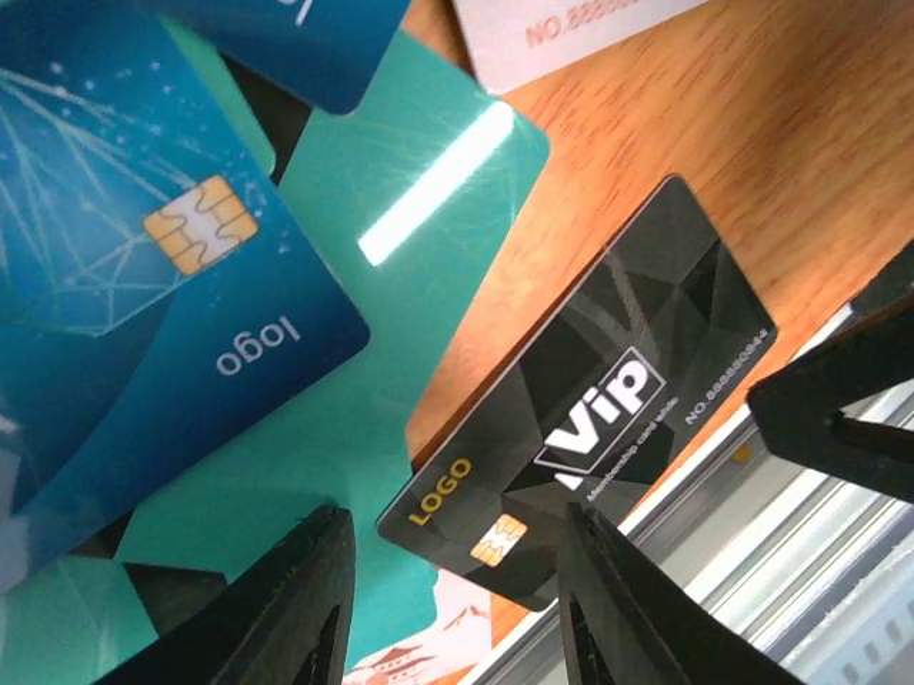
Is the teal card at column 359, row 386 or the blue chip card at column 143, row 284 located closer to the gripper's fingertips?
teal card

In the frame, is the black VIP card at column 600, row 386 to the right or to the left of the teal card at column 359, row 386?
right

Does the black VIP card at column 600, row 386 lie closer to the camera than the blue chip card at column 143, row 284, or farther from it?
farther

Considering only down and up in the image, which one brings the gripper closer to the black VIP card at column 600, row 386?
up

